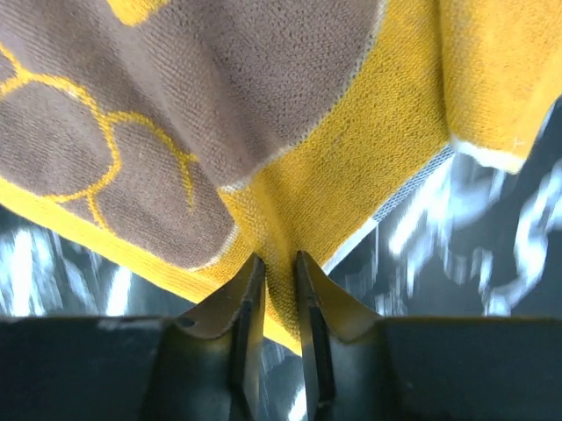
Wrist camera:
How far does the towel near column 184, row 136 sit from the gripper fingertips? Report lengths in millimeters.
64 millimeters
